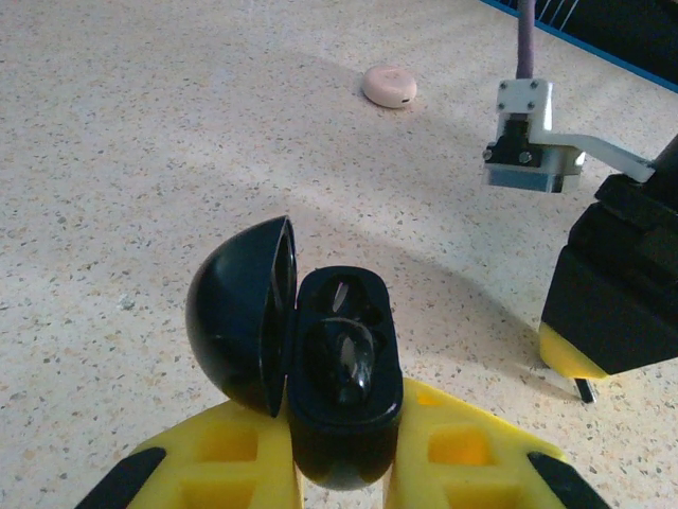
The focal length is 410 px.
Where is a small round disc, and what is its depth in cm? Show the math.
Pixel: (389, 85)
Edges: (360, 87), (416, 87)
Span in the image = 416 - 360 = 56 px
True span ≈ 5.0 cm
Distance = focal length × true span / span in the image = 410 × 5.0 / 56 = 36.6 cm
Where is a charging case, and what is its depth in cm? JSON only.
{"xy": [344, 366], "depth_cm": 6.5}
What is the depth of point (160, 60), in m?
0.354
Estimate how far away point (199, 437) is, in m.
0.066
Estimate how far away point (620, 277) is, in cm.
17.0
